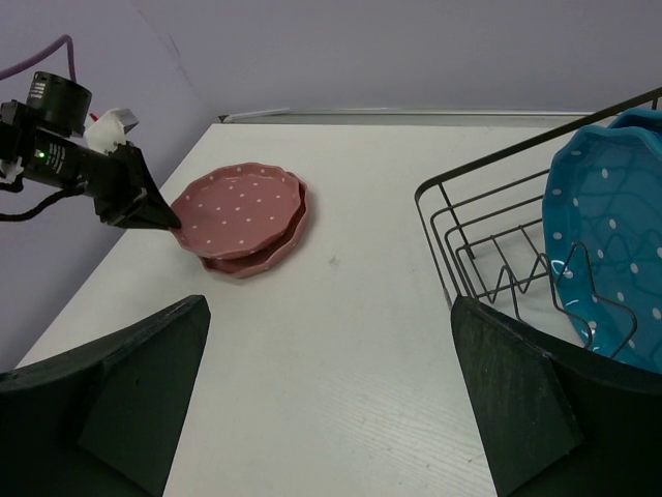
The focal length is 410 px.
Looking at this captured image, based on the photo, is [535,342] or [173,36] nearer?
[535,342]

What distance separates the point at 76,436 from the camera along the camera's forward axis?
0.245 feet

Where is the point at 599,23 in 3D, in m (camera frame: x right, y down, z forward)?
(0.292, -0.240, 0.433)

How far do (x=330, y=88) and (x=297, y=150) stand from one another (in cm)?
12.5

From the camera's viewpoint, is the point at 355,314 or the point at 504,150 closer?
the point at 504,150

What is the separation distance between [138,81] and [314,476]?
77.3 centimetres

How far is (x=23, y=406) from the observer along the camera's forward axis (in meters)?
0.062

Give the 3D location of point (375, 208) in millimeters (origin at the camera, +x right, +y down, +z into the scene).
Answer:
(66, -51, 550)

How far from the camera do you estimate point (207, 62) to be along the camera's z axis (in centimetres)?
81.0

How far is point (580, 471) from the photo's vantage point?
7.0 centimetres

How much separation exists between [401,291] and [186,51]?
2.203ft

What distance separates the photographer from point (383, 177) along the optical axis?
581 millimetres

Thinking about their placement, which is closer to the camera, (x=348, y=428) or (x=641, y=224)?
(x=641, y=224)

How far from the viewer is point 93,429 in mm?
80

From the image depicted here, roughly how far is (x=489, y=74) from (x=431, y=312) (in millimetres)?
341

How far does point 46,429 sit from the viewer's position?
0.067m

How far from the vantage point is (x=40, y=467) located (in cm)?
6.7

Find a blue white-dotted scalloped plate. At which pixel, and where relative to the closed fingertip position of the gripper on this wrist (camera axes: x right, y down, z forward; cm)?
[605, 238], offset (20.9, -2.7, 15.3)
